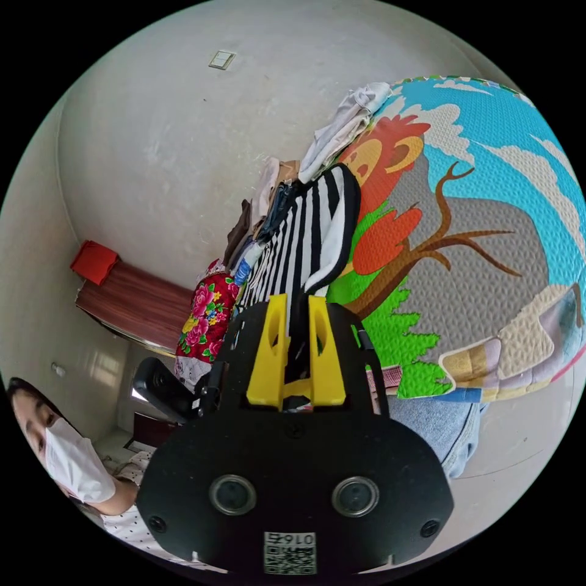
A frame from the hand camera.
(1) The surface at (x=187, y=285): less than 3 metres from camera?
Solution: Yes
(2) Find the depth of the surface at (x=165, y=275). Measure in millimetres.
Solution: 1673 millimetres from the camera.
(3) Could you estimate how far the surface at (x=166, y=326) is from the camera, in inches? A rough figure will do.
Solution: Somewhere near 61 inches.
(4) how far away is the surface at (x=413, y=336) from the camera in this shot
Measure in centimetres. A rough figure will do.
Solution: Estimated at 13 centimetres.
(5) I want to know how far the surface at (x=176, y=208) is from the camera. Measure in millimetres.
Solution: 1057 millimetres, roughly.
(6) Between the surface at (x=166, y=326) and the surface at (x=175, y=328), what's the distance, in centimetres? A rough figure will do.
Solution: Best guess: 11 centimetres.
